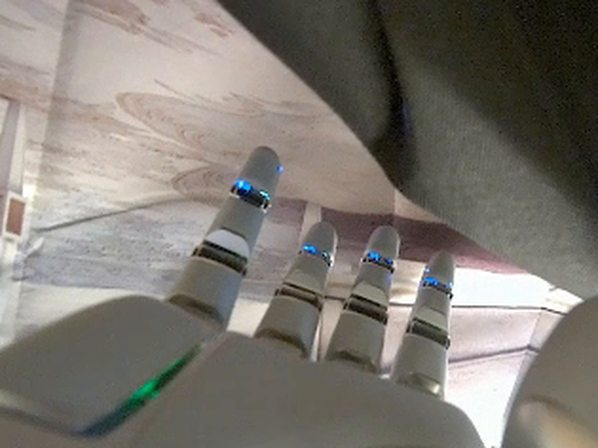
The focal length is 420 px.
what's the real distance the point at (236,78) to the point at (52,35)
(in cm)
10.8cm

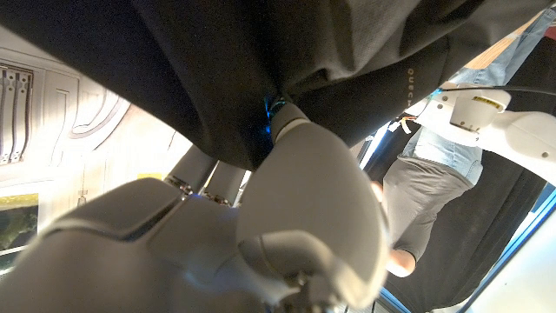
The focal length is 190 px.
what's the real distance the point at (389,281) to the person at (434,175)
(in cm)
137.8cm

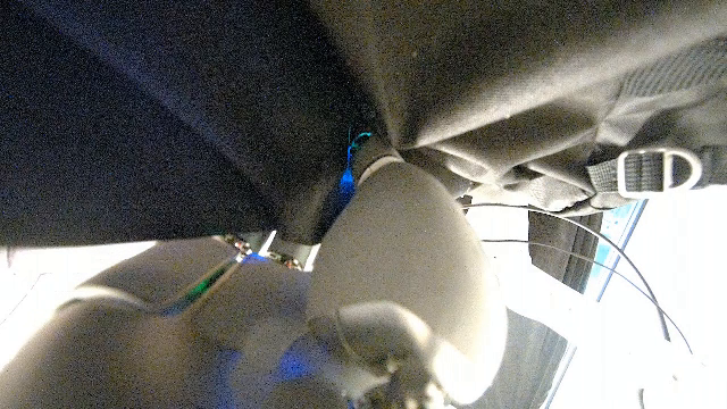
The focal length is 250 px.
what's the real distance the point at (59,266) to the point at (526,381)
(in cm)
244.3cm

